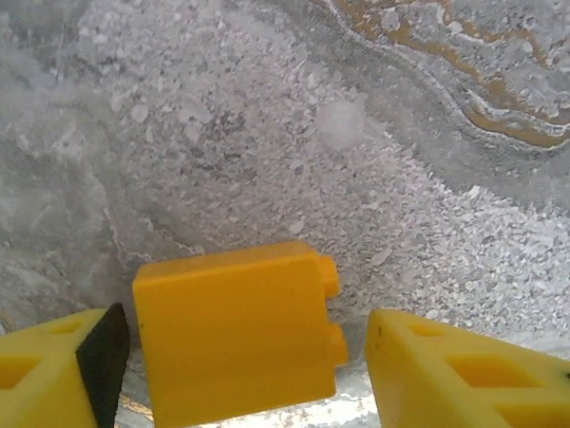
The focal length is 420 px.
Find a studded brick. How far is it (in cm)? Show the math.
Pixel: (232, 345)
Edges: (144, 350), (328, 319)
Span in the image = √((328 − 144)² + (350 − 319)²) = 187 px
Physical span ≈ 3.8 cm
Distance = focal length × physical span ÷ span in the image = 420 × 3.8 ÷ 187 = 8.5 cm
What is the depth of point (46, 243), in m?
0.094
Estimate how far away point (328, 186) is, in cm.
10.1
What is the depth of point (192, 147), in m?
0.097
